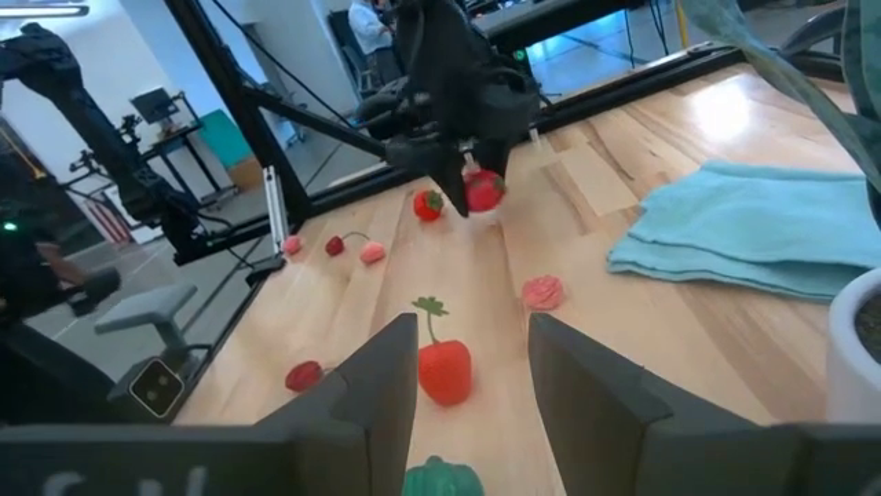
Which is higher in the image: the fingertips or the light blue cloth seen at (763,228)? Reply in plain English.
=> In the image, the light blue cloth seen at (763,228) appears higher than the fingertips.
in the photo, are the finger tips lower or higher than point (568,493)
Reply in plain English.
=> The finger tips are higher in the photo.
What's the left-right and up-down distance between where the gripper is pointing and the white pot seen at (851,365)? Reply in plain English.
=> Relative to where the gripper currently aims, the white pot lies 0.132 m right and 0.035 m down.
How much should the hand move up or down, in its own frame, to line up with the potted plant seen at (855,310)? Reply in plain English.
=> The up/down offset of the potted plant seen at (855,310) from the tool axis, in the tool frame, is 0.025 m down.
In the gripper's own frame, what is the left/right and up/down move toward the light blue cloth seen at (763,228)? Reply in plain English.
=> Aligning the claw with the light blue cloth seen at (763,228) in gripper coordinates takes 0.220 m right and 0.039 m down.
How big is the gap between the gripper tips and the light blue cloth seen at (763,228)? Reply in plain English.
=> Distance from the claw tips to the light blue cloth seen at (763,228) is estimated at 0.302 m.
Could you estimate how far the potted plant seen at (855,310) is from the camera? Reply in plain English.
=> The camera sees the potted plant seen at (855,310) at a depth of 0.167 m.
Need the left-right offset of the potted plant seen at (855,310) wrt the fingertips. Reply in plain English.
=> The sideways correction needed to align the end effector with the potted plant seen at (855,310) is 0.148 m right.
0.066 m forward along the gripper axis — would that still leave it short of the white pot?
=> No
